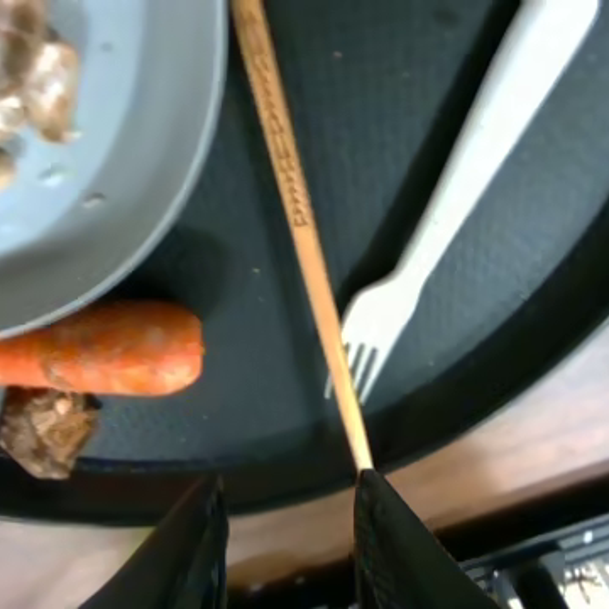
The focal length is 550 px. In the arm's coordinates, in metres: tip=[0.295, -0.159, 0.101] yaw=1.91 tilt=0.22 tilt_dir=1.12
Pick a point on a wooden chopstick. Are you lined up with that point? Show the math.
Wooden chopstick: at (266, 85)
Spot straight below the gripper: (244, 224)
Gap right in the picture: about 0.007 m
Gap up in the picture: about 0.046 m
Picture right, in the arm's axes = (cos(yaw), sin(yaw)) = (cos(1.91), sin(1.91)) = (-0.333, 0.943)
Picture up, in the arm's axes = (-sin(yaw), cos(yaw)) = (-0.943, -0.333)
Move = gap right * picture right + gap up * picture up = 0.007 * (-0.333, 0.943) + 0.046 * (-0.943, -0.333) = (-0.046, -0.009) m
Target = tip + move = (0.295, -0.159) + (-0.046, -0.009) = (0.249, -0.168) m
Length of the move = sqrt((-0.046)^2 + (-0.009)^2) = 0.047 m
Lined up (within 0.02 m)? 0.047 >= 0.02, so no
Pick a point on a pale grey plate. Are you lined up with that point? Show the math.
Pale grey plate: at (54, 237)
Spot straight below the gripper: (244, 224)
Gap right in the picture: about -0.058 m
Gap up in the picture: about 0.003 m
Picture right, in the arm's axes = (cos(yaw), sin(yaw)) = (cos(1.91), sin(1.91)) = (-0.333, 0.943)
Picture up, in the arm's axes = (-sin(yaw), cos(yaw)) = (-0.943, -0.333)
Move = gap right * picture right + gap up * picture up = -0.058 * (-0.333, 0.943) + 0.003 * (-0.943, -0.333) = (0.016, -0.056) m
Target = tip + move = (0.295, -0.159) + (0.016, -0.056) = (0.311, -0.215) m
Length of the move = sqrt(0.016^2 + (-0.056)^2) = 0.058 m
Lined up (within 0.02 m)? 0.058 >= 0.02, so no
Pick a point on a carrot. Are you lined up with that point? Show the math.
Carrot: at (122, 349)
Spot straight below the gripper: (244, 224)
Gap right in the picture: about -0.041 m
Gap up in the picture: about -0.027 m
Picture right, in the arm's axes = (cos(yaw), sin(yaw)) = (cos(1.91), sin(1.91)) = (-0.333, 0.943)
Picture up, in the arm's axes = (-sin(yaw), cos(yaw)) = (-0.943, -0.333)
Move = gap right * picture right + gap up * picture up = -0.041 * (-0.333, 0.943) + (-0.027) * (-0.943, -0.333) = (0.039, -0.030) m
Target = tip + move = (0.295, -0.159) + (0.039, -0.030) = (0.334, -0.189) m
Length of the move = sqrt(0.039^2 + (-0.030)^2) = 0.049 m
Lined up (within 0.02 m)? 0.049 >= 0.02, so no
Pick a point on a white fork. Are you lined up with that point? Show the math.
White fork: at (552, 24)
Spot straight below the gripper: (244, 224)
Gap right in the picture: about 0.088 m
Gap up in the picture: about 0.060 m
Picture right, in the arm's axes = (cos(yaw), sin(yaw)) = (cos(1.91), sin(1.91)) = (-0.333, 0.943)
Picture up, in the arm's axes = (-sin(yaw), cos(yaw)) = (-0.943, -0.333)
Move = gap right * picture right + gap up * picture up = 0.088 * (-0.333, 0.943) + 0.060 * (-0.943, -0.333) = (-0.086, 0.063) m
Target = tip + move = (0.295, -0.159) + (-0.086, 0.063) = (0.209, -0.096) m
Length of the move = sqrt((-0.086)^2 + 0.063^2) = 0.107 m
Lined up (within 0.02 m)? 0.107 >= 0.02, so no
